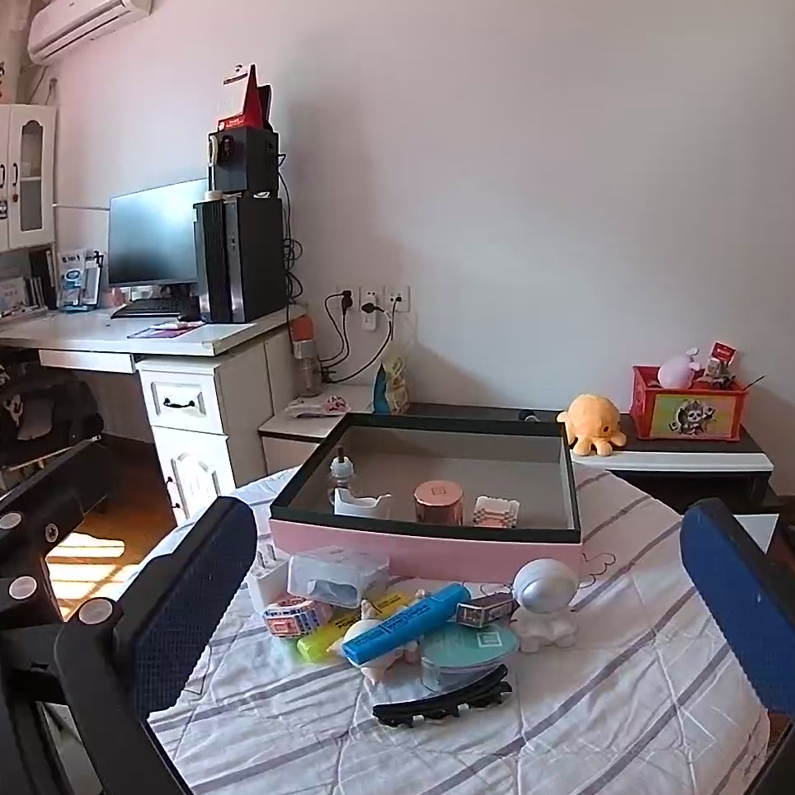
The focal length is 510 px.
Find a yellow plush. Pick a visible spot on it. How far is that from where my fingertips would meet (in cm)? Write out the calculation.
Where the fingertips would meet: pixel (468, 499), depth: about 12.9 cm
Yellow plush: pixel (590, 421), depth: about 133.7 cm
Ahead = object depth - fingertip depth = 133.7 - 12.9 = 120.8 cm
Right of the fingertips: about 33.9 cm
Down from the fingertips: about 13.1 cm
Straight-line distance = sqrt(ahead^2 + right^2 + down^2) = sqrt(120.8^2 + 33.9^2 + 13.1^2) = 126.1 cm
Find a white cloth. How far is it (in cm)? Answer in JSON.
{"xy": [623, 745], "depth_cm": 24.1}
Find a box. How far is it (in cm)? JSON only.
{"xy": [701, 411], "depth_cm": 135.9}
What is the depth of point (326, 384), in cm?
169.2
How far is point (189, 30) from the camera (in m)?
1.501
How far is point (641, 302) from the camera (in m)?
1.521
